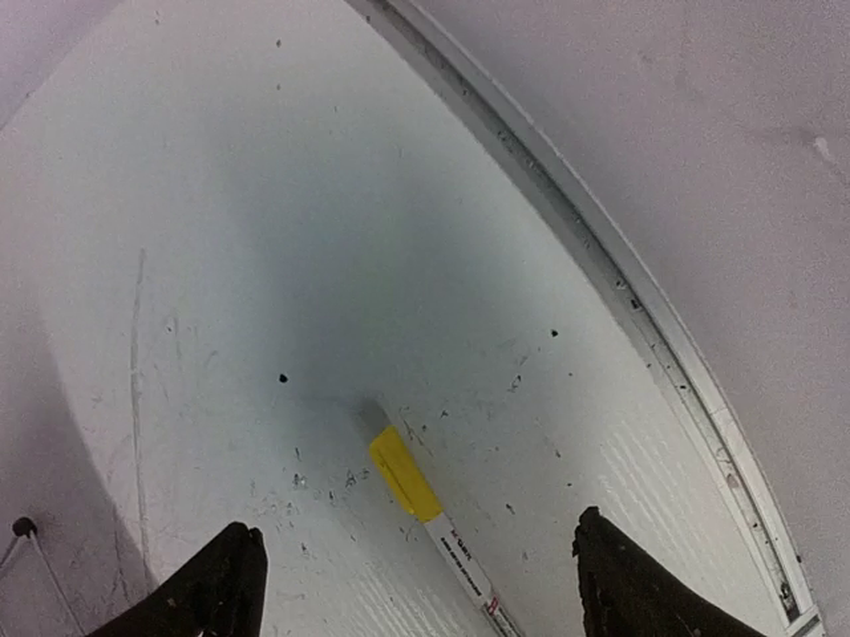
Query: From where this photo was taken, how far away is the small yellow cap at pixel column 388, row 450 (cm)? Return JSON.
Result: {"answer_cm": 19.1}
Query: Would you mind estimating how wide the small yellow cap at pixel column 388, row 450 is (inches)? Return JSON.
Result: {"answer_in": 0.6}
